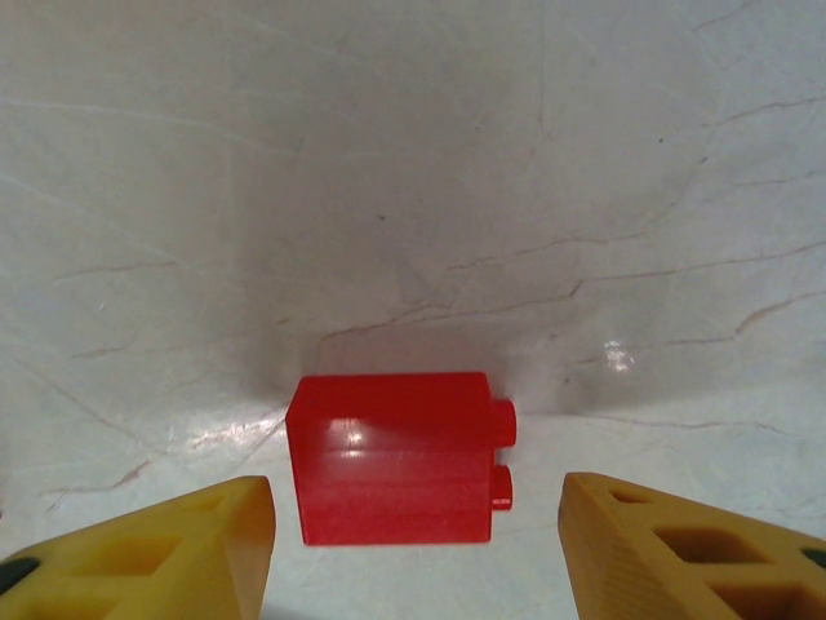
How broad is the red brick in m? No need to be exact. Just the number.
0.04
